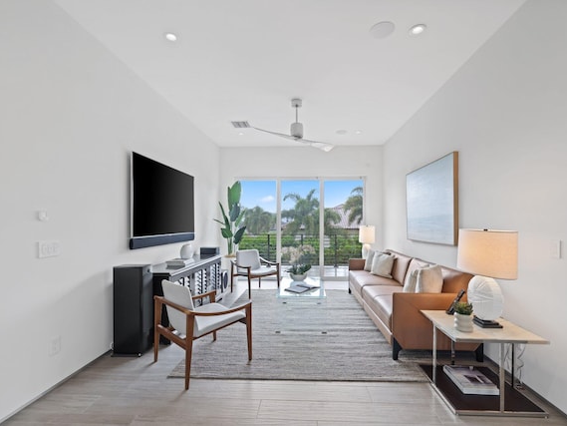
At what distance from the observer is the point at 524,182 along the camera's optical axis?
7.66 feet

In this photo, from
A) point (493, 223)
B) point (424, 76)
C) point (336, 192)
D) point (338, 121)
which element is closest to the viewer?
point (493, 223)

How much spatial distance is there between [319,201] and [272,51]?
3.97m

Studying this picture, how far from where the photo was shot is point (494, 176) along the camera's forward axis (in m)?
2.70

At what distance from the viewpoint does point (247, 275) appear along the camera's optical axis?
5.02 metres

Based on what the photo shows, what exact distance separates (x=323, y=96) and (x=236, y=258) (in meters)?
3.08

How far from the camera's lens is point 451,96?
3410mm

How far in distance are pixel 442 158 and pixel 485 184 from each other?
0.85 metres

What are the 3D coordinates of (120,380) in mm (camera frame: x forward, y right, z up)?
(2468, -1315, -1348)

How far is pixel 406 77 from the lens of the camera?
134 inches

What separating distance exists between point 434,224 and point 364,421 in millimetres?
2610

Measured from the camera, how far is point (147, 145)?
12.1ft

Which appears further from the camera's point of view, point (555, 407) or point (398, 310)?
point (398, 310)

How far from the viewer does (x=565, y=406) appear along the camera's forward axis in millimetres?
1962

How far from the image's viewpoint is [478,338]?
6.60 ft

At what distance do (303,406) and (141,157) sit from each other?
2.89 m

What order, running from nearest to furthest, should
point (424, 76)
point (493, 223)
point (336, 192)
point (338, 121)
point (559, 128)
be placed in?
point (559, 128) < point (493, 223) < point (424, 76) < point (338, 121) < point (336, 192)

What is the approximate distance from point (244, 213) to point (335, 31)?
427 cm

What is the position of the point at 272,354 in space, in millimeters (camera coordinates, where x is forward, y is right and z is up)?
(2939, -104, -1363)

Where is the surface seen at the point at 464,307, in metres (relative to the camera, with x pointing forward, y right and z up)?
(2.16, 1.29, -0.67)

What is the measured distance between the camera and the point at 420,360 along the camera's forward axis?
9.15ft

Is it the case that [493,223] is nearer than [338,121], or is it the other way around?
[493,223]

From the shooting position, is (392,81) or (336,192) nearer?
(392,81)
